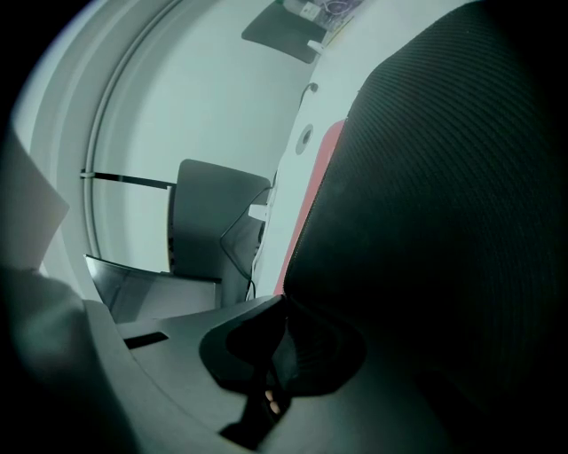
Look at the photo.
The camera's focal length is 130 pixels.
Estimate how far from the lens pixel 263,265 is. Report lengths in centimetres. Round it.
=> 36 cm
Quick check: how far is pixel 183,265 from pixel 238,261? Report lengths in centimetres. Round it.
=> 17 cm
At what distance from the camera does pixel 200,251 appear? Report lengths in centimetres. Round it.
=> 34 cm
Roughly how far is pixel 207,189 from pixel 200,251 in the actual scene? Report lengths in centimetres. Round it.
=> 17 cm
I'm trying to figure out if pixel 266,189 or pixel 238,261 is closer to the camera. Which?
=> Pixel 266,189
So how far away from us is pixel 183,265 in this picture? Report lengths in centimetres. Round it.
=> 34 cm
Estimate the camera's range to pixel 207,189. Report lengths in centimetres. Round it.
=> 30 cm
